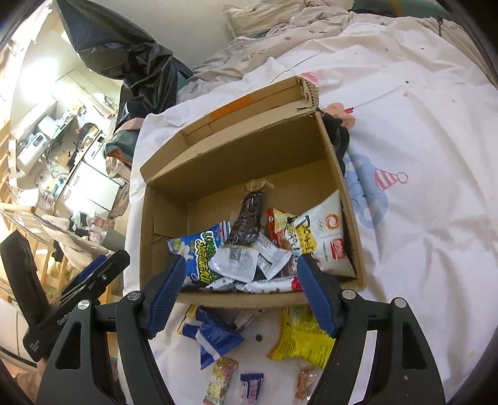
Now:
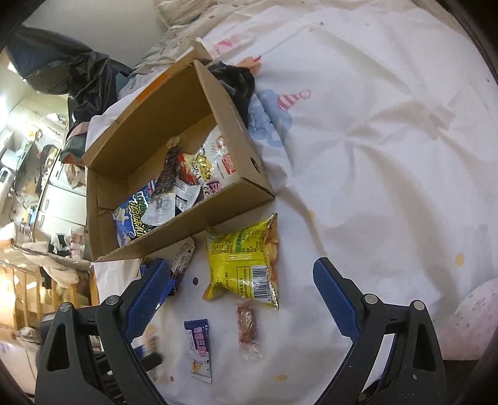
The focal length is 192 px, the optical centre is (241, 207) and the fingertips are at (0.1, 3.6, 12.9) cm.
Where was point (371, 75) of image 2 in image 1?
[457, 173]
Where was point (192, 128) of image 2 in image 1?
[280, 175]
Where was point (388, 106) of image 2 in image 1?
[466, 215]
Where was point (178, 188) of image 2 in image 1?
[262, 246]
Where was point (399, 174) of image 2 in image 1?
[456, 281]
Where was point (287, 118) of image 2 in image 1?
[384, 201]
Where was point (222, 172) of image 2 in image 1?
[327, 255]
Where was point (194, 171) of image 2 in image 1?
[290, 238]
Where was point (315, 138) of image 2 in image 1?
[403, 229]
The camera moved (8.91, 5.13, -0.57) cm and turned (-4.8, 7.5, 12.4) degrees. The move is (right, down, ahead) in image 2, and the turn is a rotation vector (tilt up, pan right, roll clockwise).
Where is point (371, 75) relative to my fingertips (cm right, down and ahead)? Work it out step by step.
Same point in image 1: (457, 173)
Lens distortion: too large to triangulate
Estimated depth ≈ 15.5 cm
Right of the camera ≈ 16.4 cm
Down from the camera ≈ -16.6 cm
From the fingertips = (right, down, depth) − fingertips = (16.4, -16.6, 15.5) − (0.1, 3.6, 12.9) = (16.3, -20.2, 2.6) cm
Between the fingers? no
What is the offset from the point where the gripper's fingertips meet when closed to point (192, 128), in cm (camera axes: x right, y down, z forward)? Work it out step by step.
Same point in image 1: (280, 175)
Lens distortion: too large to triangulate
Estimated depth ≈ 29.6 cm
Right of the camera ≈ -8.2 cm
Down from the camera ≈ -13.3 cm
From the fingertips = (right, down, depth) − fingertips = (-8.2, -13.3, 29.6) − (0.1, 3.6, 12.9) = (-8.3, -16.9, 16.7) cm
Between the fingers? no
